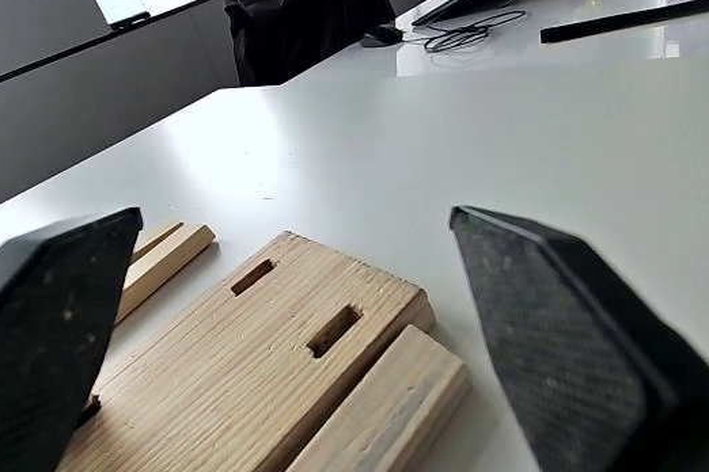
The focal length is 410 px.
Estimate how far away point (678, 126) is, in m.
0.314
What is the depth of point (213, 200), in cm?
48.7
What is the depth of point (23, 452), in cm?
6.1
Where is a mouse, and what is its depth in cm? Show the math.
Position in the image: (379, 35)
Edges: (363, 36), (402, 36)
Apparent span = 402 - 363 = 39 px
Real span ≈ 8.7 cm
Distance = focal length × real span / apparent span = 410 × 8.7 / 39 = 91.5 cm
